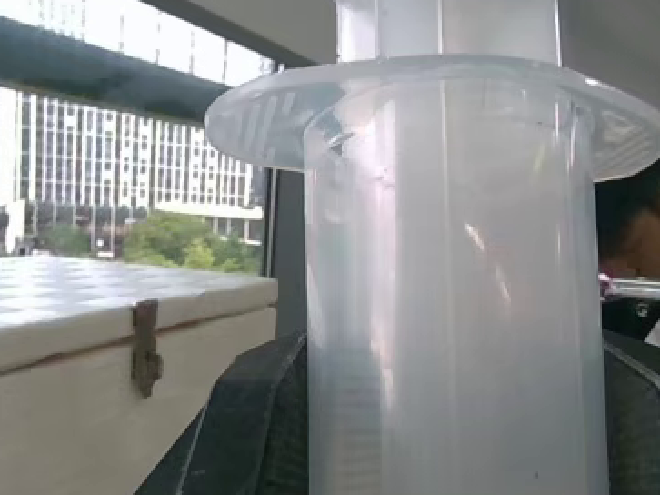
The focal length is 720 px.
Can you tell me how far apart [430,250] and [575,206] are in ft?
0.060

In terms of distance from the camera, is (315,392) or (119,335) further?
(119,335)

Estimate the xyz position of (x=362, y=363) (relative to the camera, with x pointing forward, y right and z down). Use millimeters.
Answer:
(82, 4, 13)

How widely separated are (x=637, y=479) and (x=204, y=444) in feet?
0.154

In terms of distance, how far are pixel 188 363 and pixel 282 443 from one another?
0.343 metres

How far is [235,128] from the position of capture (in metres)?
0.093

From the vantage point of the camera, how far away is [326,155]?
89mm

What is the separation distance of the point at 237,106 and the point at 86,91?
67.0 centimetres

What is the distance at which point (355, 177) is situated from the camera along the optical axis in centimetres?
8.6

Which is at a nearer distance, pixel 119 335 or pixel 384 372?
pixel 384 372

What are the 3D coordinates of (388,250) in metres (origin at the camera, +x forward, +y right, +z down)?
(0.083, 0.007, 0.000)

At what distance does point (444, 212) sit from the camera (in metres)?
0.081

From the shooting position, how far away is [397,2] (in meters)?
0.093

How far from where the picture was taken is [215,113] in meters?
0.091

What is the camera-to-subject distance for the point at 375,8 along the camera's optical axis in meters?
0.093

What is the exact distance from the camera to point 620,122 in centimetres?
8.9

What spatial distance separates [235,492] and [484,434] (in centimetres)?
2.9

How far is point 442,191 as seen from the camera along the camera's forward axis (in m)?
0.082

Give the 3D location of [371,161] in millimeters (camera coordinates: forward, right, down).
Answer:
(84, 5, -10)

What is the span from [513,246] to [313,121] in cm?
2.9
